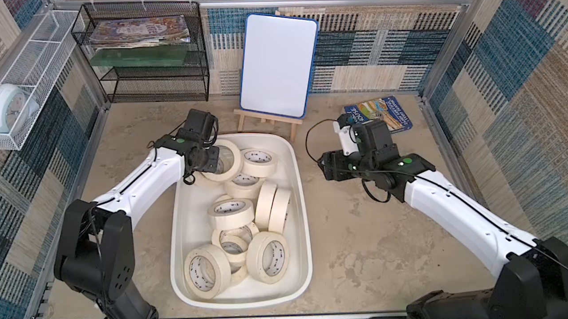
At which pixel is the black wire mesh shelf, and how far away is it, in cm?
(156, 52), 106.0 cm
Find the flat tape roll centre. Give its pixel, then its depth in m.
(236, 212), 0.820 m
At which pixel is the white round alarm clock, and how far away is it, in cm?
(6, 109), 63.1 cm
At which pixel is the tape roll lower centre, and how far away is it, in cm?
(235, 241), 85.5 cm
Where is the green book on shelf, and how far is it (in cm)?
(103, 56), 104.7 cm
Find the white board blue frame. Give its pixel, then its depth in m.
(278, 58), 1.013 m
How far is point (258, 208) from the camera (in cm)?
84.4
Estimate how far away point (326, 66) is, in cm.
119.3
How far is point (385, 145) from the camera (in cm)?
64.9
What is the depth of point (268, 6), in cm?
100.9
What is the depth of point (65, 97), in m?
1.033
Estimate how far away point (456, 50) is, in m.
1.096
